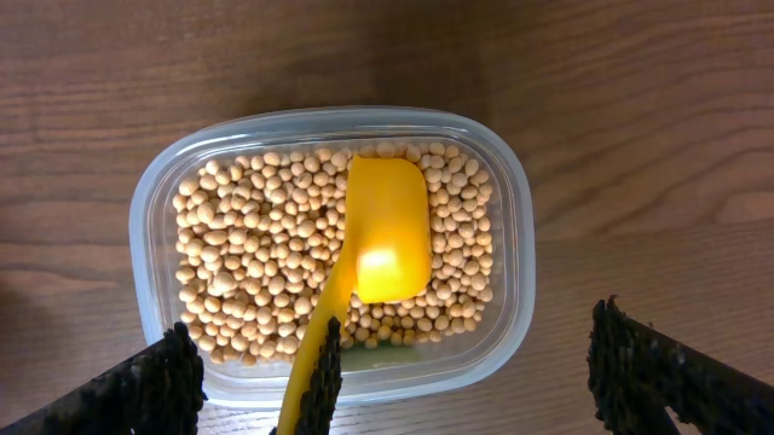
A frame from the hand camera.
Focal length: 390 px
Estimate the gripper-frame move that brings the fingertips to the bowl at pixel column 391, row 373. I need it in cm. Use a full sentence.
Move the gripper 0.3 cm to the right, 5.9 cm down and 5.2 cm forward.

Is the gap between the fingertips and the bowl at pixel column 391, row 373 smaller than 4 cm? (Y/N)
N

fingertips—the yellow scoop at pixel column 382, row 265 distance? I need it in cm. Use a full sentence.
From the end effector fingertips to the yellow scoop at pixel column 382, row 265 it is 5.8 cm.

